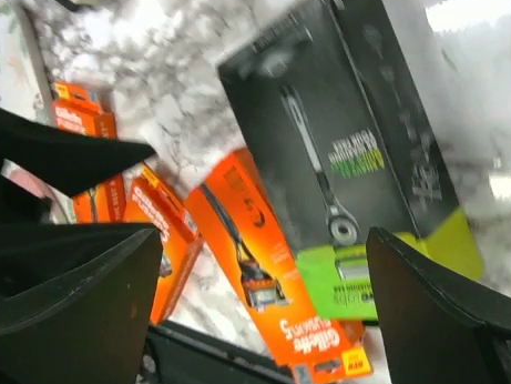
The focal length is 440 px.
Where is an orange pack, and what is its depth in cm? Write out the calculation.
Pixel: (323, 351)
Edges: (208, 177), (342, 378)
Size in pixels = sqrt((342 - 208)**2 + (378 - 177)**2) = 242 px
True size ~ 19.7 cm
Distance from the camera = focal length * true size / size in pixels = 440 * 19.7 / 242 = 35.8 cm
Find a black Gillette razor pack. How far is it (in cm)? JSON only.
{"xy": [323, 92], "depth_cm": 23.4}
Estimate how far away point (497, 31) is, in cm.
21.9
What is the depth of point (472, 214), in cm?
25.7
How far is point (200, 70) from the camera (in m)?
0.374
